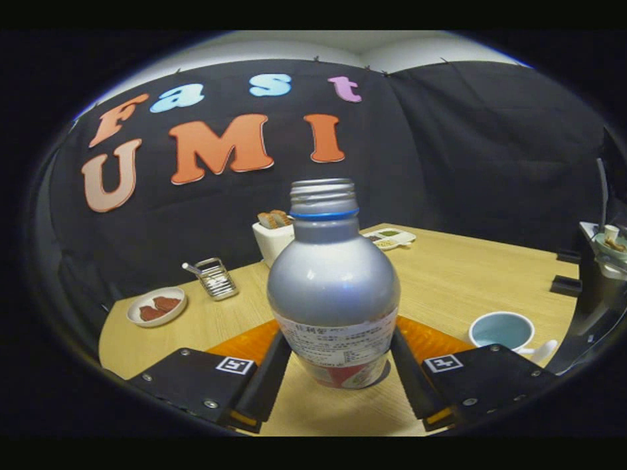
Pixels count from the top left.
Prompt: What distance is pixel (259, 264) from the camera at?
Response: approximately 66.7 cm

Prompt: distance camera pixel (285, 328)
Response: approximately 9.3 cm

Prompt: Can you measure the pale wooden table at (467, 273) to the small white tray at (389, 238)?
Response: approximately 29.5 cm

